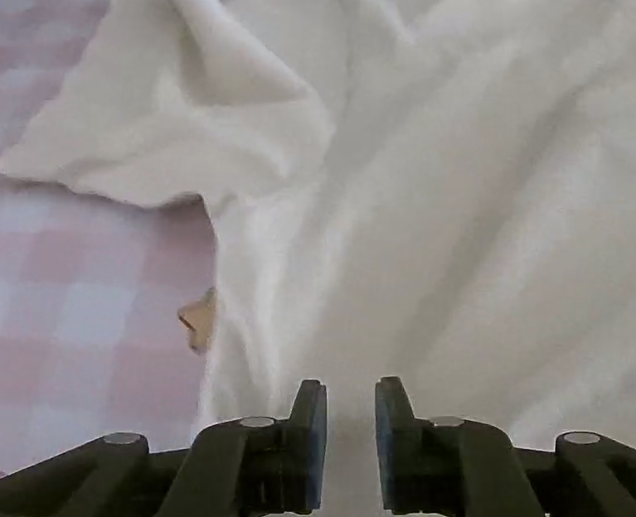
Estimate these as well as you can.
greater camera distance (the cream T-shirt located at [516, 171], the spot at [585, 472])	cream T-shirt located at [516, 171]
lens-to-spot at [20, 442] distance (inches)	7.0
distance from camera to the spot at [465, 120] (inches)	10.1
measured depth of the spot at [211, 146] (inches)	9.7
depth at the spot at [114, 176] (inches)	9.7
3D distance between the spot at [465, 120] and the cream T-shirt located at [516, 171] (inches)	1.4
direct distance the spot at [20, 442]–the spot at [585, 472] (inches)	6.7
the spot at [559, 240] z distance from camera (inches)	8.4
